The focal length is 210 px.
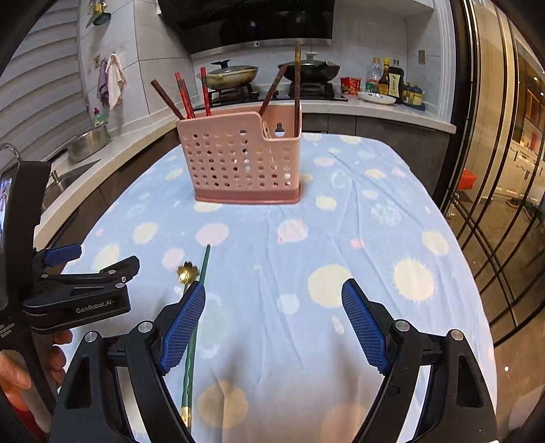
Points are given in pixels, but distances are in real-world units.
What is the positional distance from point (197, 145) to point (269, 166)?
11.6 cm

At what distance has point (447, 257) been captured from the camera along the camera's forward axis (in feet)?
0.734

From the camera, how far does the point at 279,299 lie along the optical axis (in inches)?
8.25

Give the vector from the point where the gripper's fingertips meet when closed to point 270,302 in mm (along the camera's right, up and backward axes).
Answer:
(-4, -39, -78)

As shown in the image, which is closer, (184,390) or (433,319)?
(184,390)

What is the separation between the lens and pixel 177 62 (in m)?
0.876

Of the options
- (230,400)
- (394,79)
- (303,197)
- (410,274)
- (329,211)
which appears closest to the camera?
(230,400)

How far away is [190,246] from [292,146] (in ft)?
0.638

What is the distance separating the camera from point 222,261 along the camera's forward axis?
252 mm

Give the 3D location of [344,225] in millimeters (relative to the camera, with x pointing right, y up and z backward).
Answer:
(99, 5, -284)

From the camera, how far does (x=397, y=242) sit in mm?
253

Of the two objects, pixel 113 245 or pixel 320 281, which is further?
pixel 113 245

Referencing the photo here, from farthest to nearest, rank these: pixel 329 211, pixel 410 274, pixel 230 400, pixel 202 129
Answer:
1. pixel 329 211
2. pixel 202 129
3. pixel 410 274
4. pixel 230 400

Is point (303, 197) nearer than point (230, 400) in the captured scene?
No

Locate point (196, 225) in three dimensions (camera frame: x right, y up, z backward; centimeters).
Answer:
(-11.7, 0.6, -30.5)

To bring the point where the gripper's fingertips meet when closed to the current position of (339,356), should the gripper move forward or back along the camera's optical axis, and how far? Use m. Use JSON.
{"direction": "forward", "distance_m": 0.030}

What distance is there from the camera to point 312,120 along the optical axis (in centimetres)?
77.3

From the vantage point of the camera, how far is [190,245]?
27.6 cm

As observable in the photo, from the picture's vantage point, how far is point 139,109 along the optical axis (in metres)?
0.756

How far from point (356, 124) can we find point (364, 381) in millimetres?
878

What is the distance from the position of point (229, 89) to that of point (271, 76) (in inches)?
14.00

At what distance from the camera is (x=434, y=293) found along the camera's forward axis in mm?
189

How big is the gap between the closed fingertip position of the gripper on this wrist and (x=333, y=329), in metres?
0.096

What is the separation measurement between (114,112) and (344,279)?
1259 millimetres

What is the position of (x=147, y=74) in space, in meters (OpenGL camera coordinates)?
(-0.612, 0.747, -0.675)

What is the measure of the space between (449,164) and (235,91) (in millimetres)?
1201

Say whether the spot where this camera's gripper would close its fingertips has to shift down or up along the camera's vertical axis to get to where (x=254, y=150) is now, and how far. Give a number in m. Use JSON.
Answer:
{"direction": "up", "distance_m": 0.145}
